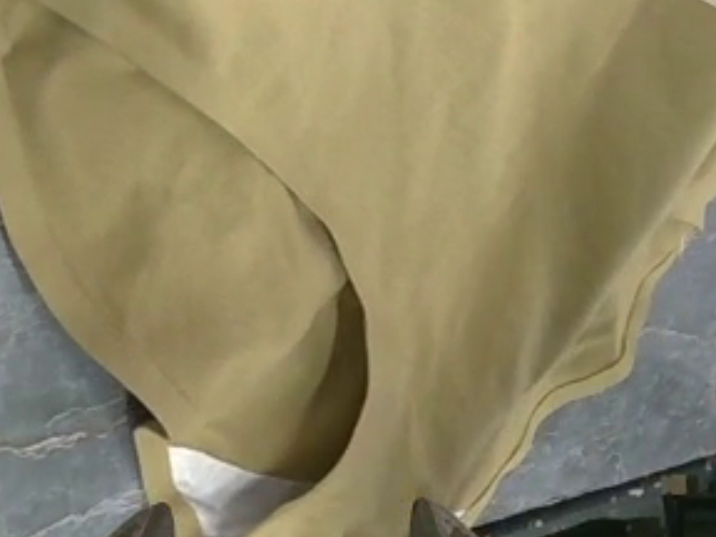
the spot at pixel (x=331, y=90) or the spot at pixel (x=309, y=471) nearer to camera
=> spot at pixel (x=331, y=90)
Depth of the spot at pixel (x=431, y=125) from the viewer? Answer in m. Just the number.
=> 0.260
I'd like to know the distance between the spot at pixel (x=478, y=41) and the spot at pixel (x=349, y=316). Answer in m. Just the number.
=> 0.078
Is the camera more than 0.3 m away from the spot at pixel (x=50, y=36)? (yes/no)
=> No
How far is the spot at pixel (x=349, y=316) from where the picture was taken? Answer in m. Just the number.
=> 0.265
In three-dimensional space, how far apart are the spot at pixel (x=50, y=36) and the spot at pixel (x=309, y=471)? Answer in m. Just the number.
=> 0.143
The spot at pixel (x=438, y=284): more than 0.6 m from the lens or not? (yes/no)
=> No
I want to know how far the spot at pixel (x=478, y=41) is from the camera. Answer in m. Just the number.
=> 0.259
